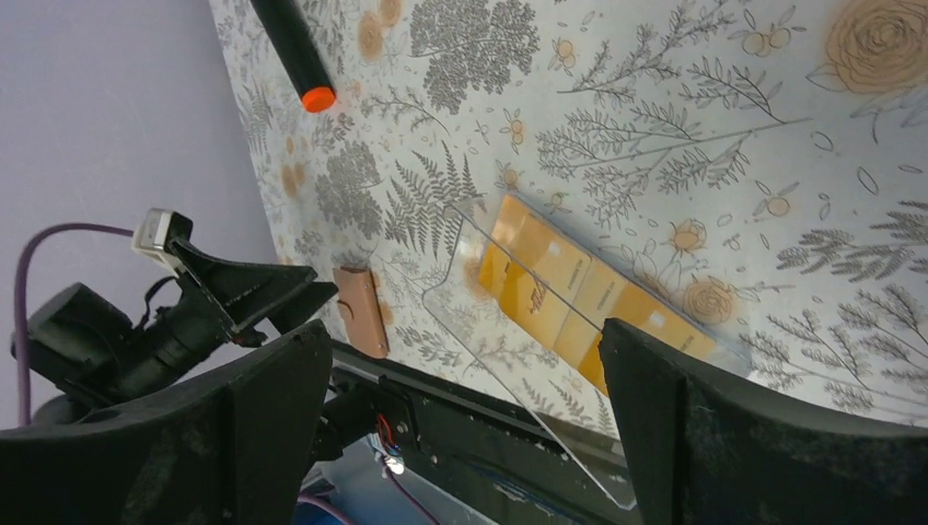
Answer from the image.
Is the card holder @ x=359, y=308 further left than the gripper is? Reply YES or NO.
YES.
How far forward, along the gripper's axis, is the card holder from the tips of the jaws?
238 mm.
